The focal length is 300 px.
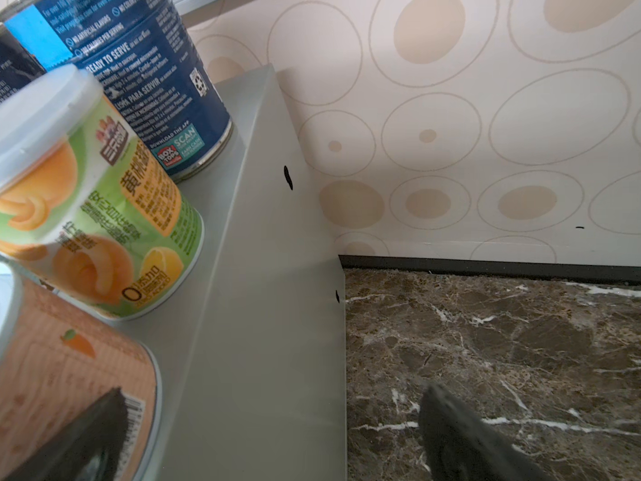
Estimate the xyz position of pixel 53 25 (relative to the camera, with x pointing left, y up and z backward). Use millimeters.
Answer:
(124, 94, -121)

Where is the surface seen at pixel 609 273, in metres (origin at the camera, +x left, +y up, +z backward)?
(-0.376, -0.040, -0.466)

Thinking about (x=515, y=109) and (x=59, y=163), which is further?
(x=515, y=109)

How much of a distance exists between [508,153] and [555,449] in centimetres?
29.6

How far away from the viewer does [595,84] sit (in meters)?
0.306

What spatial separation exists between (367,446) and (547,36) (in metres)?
0.433

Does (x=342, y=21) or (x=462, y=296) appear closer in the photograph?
(x=342, y=21)

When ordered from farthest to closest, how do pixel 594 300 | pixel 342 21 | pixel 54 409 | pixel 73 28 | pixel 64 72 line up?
pixel 594 300 > pixel 342 21 > pixel 73 28 > pixel 64 72 > pixel 54 409

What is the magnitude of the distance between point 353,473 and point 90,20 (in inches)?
18.16

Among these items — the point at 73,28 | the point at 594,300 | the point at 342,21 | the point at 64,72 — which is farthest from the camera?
the point at 594,300

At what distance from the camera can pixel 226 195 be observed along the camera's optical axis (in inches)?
6.91

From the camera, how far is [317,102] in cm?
36.4

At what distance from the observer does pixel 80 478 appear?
0.070 metres

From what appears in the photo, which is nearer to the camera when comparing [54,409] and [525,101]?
[54,409]

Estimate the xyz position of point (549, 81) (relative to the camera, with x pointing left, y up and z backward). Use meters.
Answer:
(-0.207, 0.138, -0.310)

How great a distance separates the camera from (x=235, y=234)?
0.168 m

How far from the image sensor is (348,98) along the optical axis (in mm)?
354

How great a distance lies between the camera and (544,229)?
0.451 m

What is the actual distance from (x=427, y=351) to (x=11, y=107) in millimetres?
466

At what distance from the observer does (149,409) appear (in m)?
0.106

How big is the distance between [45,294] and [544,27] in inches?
14.90

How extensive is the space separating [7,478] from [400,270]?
51.0 cm

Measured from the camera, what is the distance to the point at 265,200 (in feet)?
0.718
